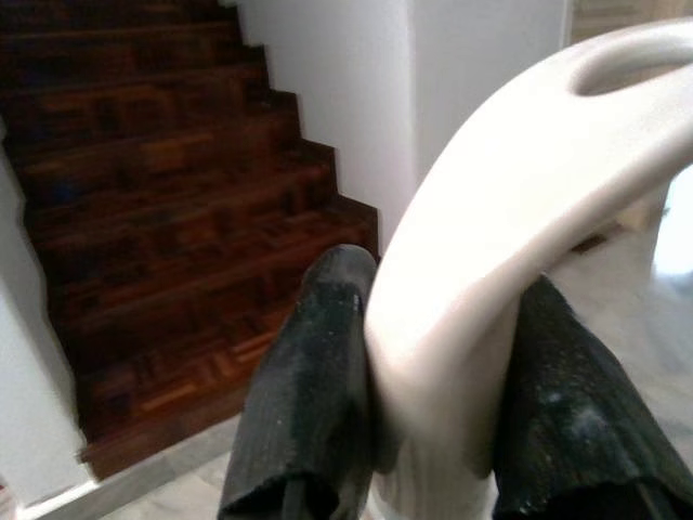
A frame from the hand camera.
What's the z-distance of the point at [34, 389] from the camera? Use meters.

0.784 m

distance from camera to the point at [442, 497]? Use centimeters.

7.2 cm

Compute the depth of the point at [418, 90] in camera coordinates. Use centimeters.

99.2 cm

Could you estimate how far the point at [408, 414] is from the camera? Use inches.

2.4 in

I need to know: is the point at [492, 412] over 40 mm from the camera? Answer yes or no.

yes

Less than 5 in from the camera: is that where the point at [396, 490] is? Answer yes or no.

yes

